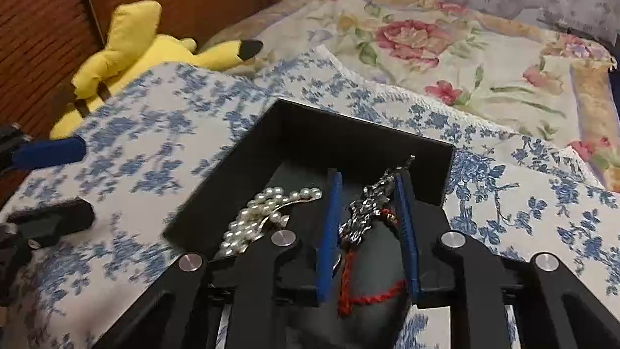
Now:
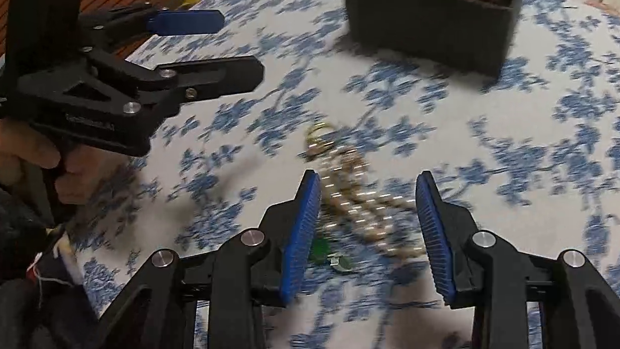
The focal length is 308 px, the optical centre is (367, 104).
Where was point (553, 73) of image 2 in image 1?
hidden
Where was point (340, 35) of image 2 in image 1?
hidden
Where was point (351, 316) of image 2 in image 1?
out of view
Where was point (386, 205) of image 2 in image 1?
out of view
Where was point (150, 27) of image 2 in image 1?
moved
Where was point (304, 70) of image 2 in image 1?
hidden
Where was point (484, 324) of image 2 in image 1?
on the gripper
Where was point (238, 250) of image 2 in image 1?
on the gripper
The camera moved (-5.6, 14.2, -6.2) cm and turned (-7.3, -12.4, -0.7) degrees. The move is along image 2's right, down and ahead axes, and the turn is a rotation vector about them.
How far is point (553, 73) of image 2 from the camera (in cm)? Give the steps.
Match in image 1: hidden, so can't triangulate
Estimated depth ~ 20.4 cm
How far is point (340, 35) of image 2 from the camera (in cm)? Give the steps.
Match in image 1: hidden, so can't triangulate
Estimated depth ~ 26.8 cm
